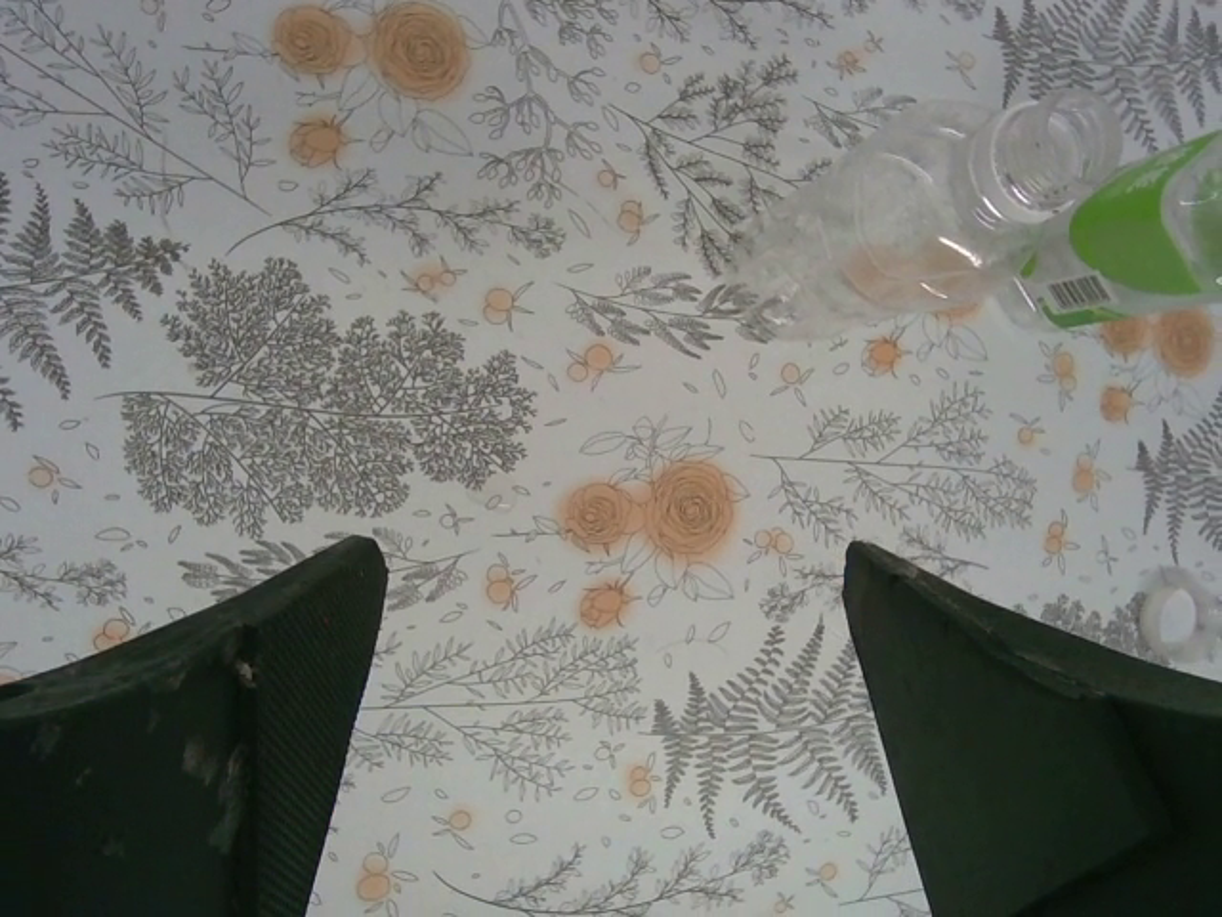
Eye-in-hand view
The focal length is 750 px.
(1) The labelled bottle near column 1135, row 249 or the tall bottle near column 919, row 224: which one is farther away from the camera?
Solution: The labelled bottle.
(2) What's the actual width across the tall bottle near column 919, row 224? In cm, please.
Solution: 6.2 centimeters.
